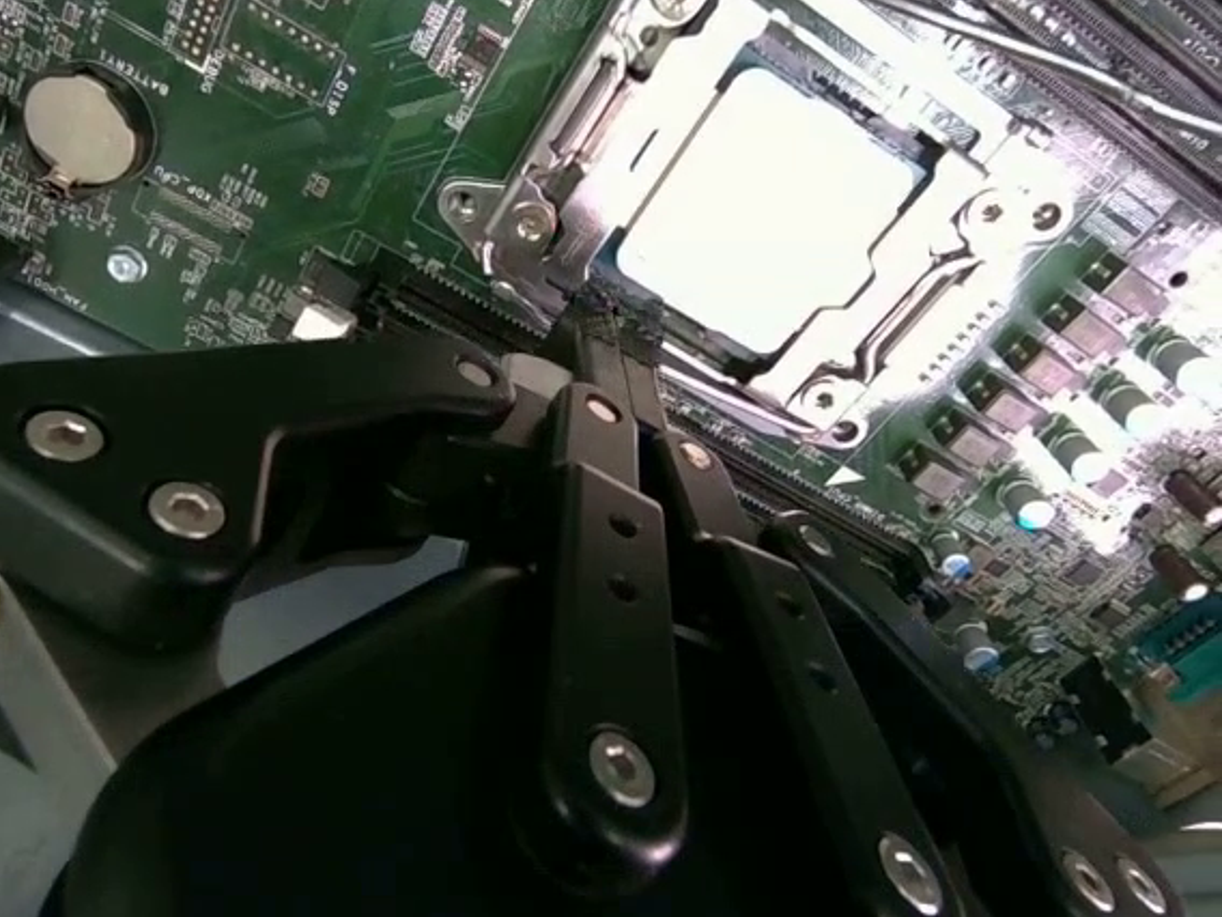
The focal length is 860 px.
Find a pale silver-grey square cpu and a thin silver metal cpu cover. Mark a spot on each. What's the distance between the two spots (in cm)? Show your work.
Pale silver-grey square cpu: pixel (786, 205), depth ≈ 15.2 cm
Thin silver metal cpu cover: pixel (872, 341), depth ≈ 16.8 cm
Offset across the image ≈ 3.2 cm
Depth offset = 16.8 - 15.2 = 1.6 cm
Distance = √(offset across the image² + depth offset²) = √(3.2² + 1.6²) = 3.6 cm
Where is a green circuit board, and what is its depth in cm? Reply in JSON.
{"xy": [276, 113], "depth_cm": 15.5}
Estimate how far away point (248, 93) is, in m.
0.154
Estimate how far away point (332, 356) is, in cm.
10.2
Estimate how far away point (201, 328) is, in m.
0.178
